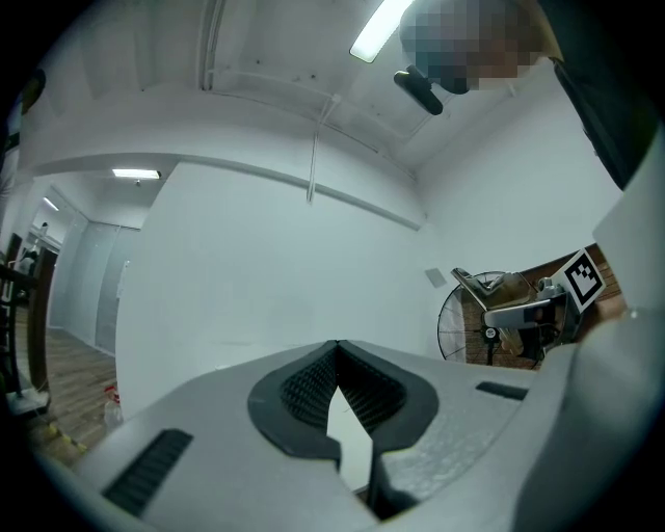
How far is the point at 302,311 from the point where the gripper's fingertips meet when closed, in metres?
0.806

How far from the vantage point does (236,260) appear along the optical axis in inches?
31.03

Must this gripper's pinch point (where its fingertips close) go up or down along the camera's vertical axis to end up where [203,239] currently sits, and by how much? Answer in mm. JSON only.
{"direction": "up", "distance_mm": 195}

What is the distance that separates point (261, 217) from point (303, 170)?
1.768 feet

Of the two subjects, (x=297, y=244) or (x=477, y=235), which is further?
(x=477, y=235)

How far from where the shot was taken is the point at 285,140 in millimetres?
1156

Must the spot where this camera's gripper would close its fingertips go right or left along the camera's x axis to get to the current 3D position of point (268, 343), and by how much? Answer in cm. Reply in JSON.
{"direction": "left", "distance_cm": 34.8}

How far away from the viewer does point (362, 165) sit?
4.895ft

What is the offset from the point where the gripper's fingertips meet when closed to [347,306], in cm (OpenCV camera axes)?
(8.1, 21.5, 88.5)

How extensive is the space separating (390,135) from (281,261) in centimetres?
217.5

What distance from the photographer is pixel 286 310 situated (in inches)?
32.55

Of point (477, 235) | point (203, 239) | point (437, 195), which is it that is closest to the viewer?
point (203, 239)

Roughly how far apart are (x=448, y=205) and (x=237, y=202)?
6.683 ft

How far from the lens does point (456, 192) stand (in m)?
1.408

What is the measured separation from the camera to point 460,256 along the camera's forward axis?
1304mm

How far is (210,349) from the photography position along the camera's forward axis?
1.960 feet

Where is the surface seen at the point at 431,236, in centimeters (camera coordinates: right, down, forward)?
(108.5, -31.4, 156.4)

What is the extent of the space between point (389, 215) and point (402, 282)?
66.1 cm

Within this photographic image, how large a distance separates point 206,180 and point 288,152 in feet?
2.252

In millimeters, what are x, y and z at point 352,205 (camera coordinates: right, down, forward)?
(164, -519, 1311)

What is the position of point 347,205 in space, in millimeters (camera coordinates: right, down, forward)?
(116, -507, 1284)

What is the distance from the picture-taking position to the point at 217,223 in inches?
31.08

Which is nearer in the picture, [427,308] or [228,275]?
[228,275]

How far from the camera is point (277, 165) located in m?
1.036

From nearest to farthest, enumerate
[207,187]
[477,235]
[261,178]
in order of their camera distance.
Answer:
[207,187], [261,178], [477,235]

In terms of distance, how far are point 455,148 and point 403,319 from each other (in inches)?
86.12
